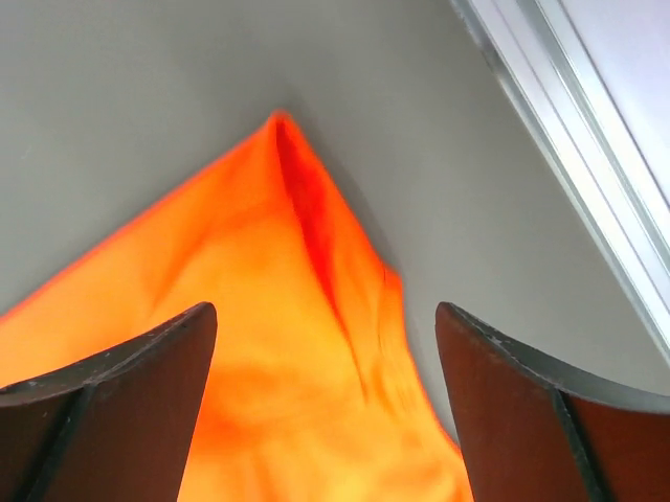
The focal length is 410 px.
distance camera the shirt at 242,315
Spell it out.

nine inches

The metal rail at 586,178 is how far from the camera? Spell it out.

eight inches

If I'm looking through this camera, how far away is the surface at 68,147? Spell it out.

nine inches

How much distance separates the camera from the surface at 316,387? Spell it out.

ten inches

